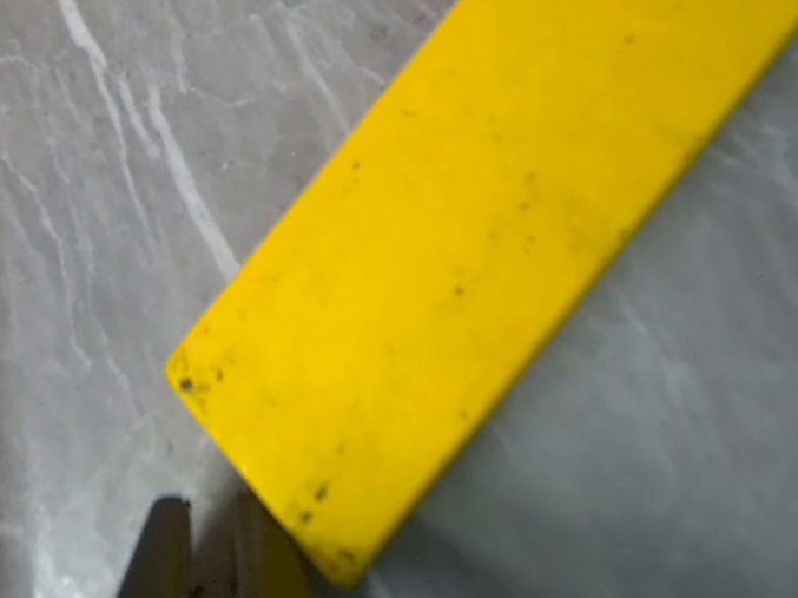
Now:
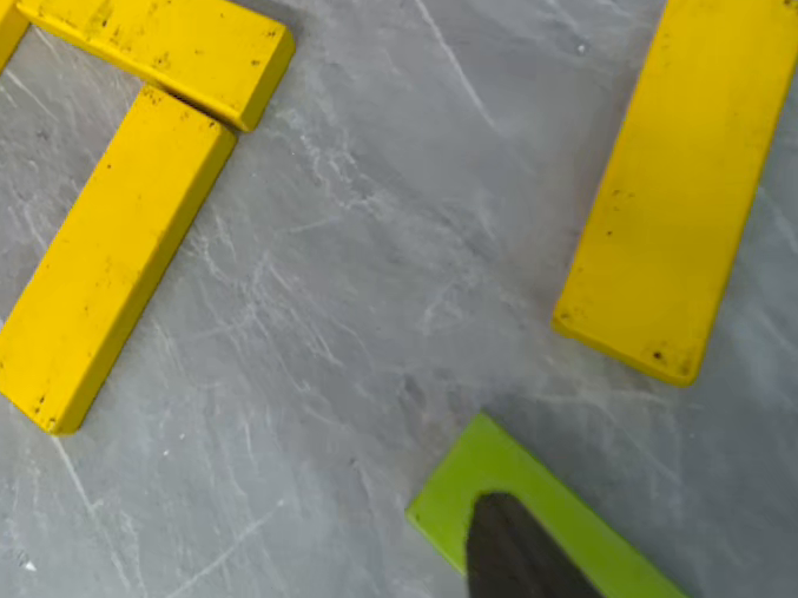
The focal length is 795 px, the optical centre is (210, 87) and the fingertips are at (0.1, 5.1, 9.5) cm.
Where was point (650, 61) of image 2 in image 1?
out of view
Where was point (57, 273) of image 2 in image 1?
[382, 184]
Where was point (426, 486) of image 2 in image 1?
out of view
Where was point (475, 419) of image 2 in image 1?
out of view
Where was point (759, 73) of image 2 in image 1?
out of view
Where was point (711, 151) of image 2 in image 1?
out of view
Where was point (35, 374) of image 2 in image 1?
[309, 422]
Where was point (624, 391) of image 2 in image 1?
out of view
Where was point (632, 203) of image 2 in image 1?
out of view
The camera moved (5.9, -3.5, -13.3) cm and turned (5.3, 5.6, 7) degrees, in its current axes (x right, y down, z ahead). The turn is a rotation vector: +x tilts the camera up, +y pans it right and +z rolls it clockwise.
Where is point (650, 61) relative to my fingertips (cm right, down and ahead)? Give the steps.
Match in image 1: out of view, so can't triangulate
Depth by eye ~ 19.7 cm
Right of the camera = (x - centre x) * depth / focal length = (650 - 210) * 19.7 / 795 = 10.9 cm
Down from the camera = (y - centre y) * depth / focal length = (61 - 87) * 19.7 / 795 = -0.6 cm
From the fingertips = (right, down, depth) - fingertips = (10.9, -0.6, 19.7) - (0.1, 5.1, 9.5) = (10.8, -5.7, 10.2) cm
Between the fingers? no
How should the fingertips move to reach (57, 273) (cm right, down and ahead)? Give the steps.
Match in image 1: (382, 184)
Lens distortion: small
Without the rotation = (382, 184) rotated by (-5.3, -5.6, -7) degrees = (319, 240)
Shift in x = 319 - 57 = 262 px
Pixels from centre = 319 - 210 = 109 px
Depth = (focal length * move right - pixels from centre * move ahead) / shift = (795 * 5.9 - 109 * (-13.3)) / 262 = (4690.5 - (-1449.7)) / 262 = 6140.2 / 262 = 23.4 cm
Right of the camera ~ -4.5 cm
Down from the camera ~ 5.1 cm
From the fingertips = (right, down, depth) - fingertips = (-4.5, 5.1, 23.4) - (0.1, 5.1, 9.5) = (-4.6, 0.0, 13.9) cm
Between the fingers? no
